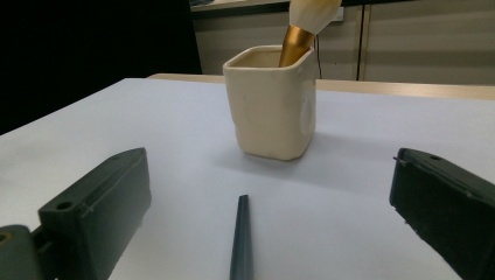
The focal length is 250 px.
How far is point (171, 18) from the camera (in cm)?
131.8
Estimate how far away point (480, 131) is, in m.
0.281
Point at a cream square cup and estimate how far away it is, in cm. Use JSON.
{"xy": [270, 90], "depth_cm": 23.7}
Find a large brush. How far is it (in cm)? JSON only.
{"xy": [312, 13], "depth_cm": 24.2}
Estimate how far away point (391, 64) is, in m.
1.352
